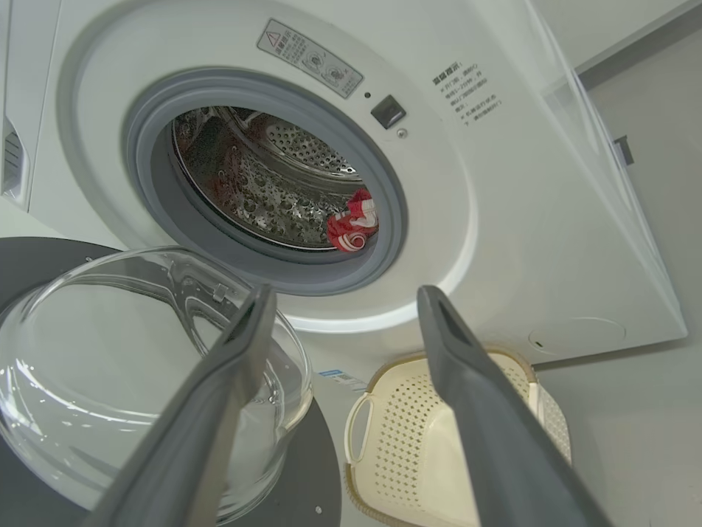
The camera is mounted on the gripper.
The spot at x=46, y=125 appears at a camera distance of 35.8 cm.
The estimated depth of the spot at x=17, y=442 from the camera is 20.9 cm.
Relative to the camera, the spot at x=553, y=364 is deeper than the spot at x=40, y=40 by 26.5 cm.
